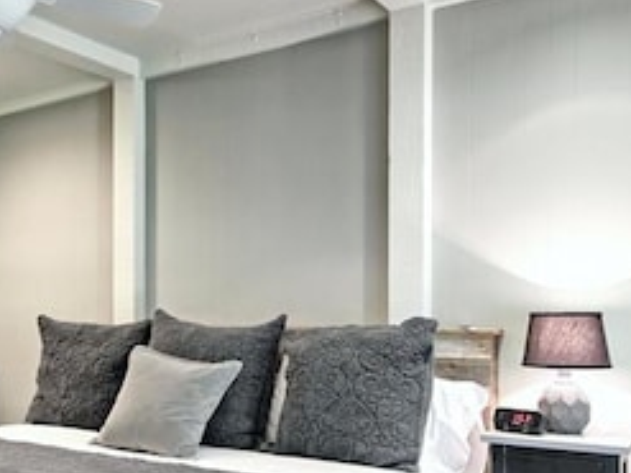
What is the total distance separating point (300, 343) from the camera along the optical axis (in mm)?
3122

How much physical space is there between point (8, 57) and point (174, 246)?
1285 mm

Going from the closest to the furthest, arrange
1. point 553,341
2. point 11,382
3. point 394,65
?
point 553,341 → point 394,65 → point 11,382

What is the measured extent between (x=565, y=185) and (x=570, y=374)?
71 centimetres

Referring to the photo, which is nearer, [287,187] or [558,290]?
[558,290]

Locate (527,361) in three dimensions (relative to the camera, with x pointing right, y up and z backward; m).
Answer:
(0.70, -0.44, -2.96)

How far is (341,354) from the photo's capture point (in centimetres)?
299

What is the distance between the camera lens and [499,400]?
10.9 ft

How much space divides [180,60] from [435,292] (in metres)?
1.77

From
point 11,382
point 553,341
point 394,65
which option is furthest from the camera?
point 11,382

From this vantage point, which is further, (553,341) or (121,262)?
(121,262)

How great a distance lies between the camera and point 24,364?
4510 millimetres

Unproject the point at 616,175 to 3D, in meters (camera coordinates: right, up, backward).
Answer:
(1.05, 0.20, -3.28)

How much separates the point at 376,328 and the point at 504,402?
648 millimetres

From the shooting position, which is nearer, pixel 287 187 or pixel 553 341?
pixel 553 341

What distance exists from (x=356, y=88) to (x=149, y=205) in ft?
4.07

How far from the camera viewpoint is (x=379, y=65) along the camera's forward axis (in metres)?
3.77

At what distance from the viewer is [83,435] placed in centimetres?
316

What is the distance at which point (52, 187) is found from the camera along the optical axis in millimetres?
4562

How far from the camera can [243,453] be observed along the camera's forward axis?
2944 mm

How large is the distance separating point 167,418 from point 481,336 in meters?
1.30

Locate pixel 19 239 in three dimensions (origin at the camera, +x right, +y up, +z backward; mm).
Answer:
(-1780, -2, -4641)

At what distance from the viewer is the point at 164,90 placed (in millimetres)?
4316
